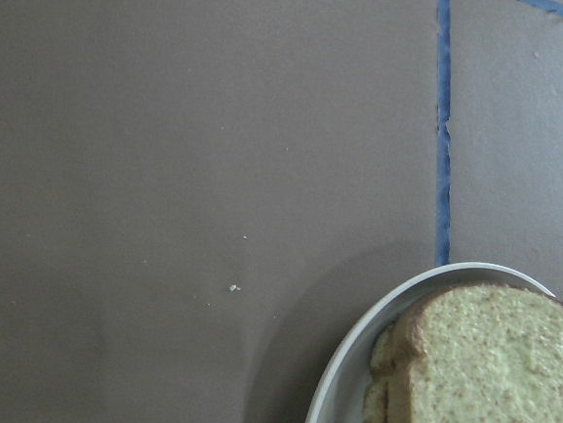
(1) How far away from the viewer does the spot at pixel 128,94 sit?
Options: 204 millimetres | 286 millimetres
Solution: 204 millimetres
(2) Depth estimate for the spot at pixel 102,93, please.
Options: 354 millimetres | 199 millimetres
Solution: 199 millimetres
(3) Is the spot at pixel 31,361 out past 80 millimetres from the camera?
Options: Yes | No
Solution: Yes
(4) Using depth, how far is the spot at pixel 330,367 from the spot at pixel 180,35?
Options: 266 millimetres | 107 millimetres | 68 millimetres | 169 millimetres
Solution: 169 millimetres
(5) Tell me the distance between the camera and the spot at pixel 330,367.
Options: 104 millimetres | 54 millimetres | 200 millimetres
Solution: 200 millimetres
